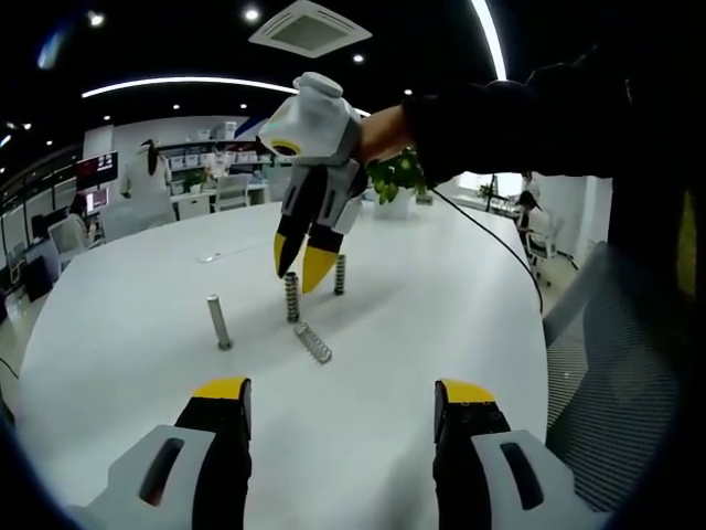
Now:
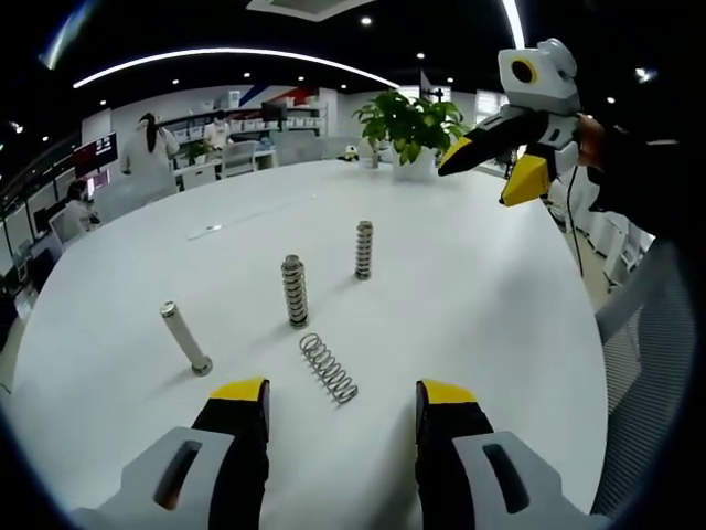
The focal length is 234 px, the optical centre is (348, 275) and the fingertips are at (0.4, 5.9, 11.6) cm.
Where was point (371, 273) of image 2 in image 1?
[345, 290]
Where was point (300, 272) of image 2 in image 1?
[296, 283]
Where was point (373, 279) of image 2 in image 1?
[349, 295]
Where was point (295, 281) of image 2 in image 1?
[293, 288]
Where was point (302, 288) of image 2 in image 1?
[297, 295]
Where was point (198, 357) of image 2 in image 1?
[224, 336]
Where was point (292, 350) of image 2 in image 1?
[289, 335]
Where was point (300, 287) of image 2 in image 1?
[296, 294]
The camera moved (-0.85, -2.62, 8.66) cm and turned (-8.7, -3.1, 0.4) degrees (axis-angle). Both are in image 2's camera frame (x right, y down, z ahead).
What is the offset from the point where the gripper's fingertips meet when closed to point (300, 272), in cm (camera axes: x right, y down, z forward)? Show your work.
Match in image 1: (296, 283)
Lens distortion: small
With the camera's turn undone = (296, 283) rotated by (8.7, 3.1, -0.4) degrees = (309, 248)
Disparity in y = 248 - 272 = -24 px
Pixels from centre = 248 - 275 = -27 px
Depth = (focal length * move down - pixels from centre * move ahead) / disparity = (234 * (-2.62) - (-27) * 8.66) / (-24) = (-613.08 - (-233.82)) / (-24) = -379.26 / (-24) = 15.8 cm
Right of the camera = (x - centre x) * depth / focal length = (300 - 348) * 15.8 / 234 = -3.2 cm
Down from the camera = (y - centre y) * depth / focal length = (272 - 275) * 15.8 / 234 = -0.2 cm
From the fingertips = (right, down, depth) - fingertips = (-3.2, -0.2, 15.8) - (0.4, 5.9, 11.6) = (-3.6, -6.1, 4.2) cm
Between the fingers? no
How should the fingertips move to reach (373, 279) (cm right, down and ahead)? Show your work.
Match in image 1: (349, 295)
Lens distortion: small
With the camera's turn undone = (349, 295) rotated by (8.7, 3.1, -0.4) degrees = (362, 259)
Disparity in y = 259 - 279 = -20 px
Pixels from centre = 259 - 275 = -16 px
Depth = (focal length * move down - pixels from centre * move ahead) / disparity = (234 * (-2.62) - (-16) * 8.66) / (-20) = (-613.08 - (-138.56)) / (-20) = -474.52 / (-20) = 23.7 cm
Right of the camera = (x - centre x) * depth / focal length = (373 - 348) * 23.7 / 234 = 2.5 cm
Down from the camera = (y - centre y) * depth / focal length = (279 - 275) * 23.7 / 234 = 0.4 cm
From the fingertips = (right, down, depth) - fingertips = (2.5, 0.4, 23.7) - (0.4, 5.9, 11.6) = (2.1, -5.5, 12.1) cm
Between the fingers? no
